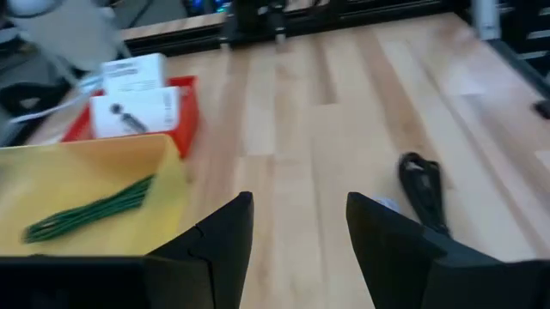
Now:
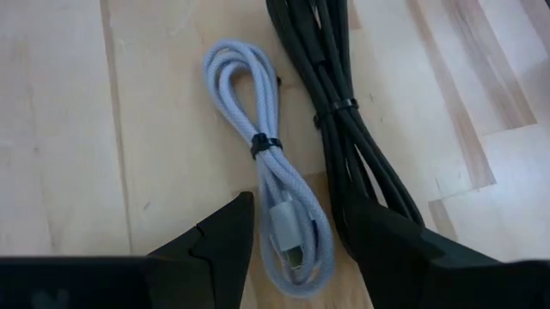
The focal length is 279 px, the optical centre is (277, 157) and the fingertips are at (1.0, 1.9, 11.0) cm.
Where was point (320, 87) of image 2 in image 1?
[428, 217]
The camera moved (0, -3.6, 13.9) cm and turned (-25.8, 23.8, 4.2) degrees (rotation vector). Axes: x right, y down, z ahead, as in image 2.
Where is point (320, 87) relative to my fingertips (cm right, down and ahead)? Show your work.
Same point in image 1: (428, 217)
Lens distortion: small, but the point shifts too little to triangulate reliably
Depth ≈ 12.2 cm
Right of the camera = (x - centre x) * depth / focal length = (320 - 277) * 12.2 / 279 = 1.9 cm
Down from the camera = (y - centre y) * depth / focal length = (87 - 157) * 12.2 / 279 = -3.1 cm
Offset = (right, down, depth) - fingertips = (1.9, -3.1, 12.2) - (1.0, 1.9, 11.0) = (0.9, -5.0, 1.2) cm
Between the fingers? no
